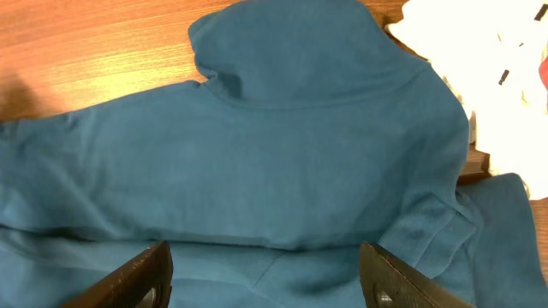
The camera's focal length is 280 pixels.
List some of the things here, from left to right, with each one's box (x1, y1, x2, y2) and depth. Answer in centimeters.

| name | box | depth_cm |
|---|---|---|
| blue cloth | [0, 0, 548, 308] | 29.9 |
| white cloth | [386, 0, 548, 199] | 24.5 |

